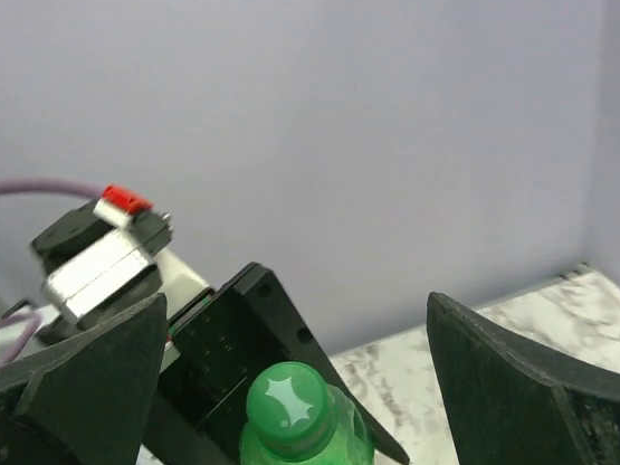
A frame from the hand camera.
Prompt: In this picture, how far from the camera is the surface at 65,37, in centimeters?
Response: around 54 cm

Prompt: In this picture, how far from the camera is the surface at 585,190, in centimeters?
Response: around 82 cm

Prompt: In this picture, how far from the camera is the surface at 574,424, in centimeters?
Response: around 6 cm

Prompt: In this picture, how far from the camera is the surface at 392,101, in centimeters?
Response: around 66 cm

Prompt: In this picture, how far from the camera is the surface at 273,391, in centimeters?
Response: around 15 cm

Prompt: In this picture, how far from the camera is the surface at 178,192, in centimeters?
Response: around 67 cm

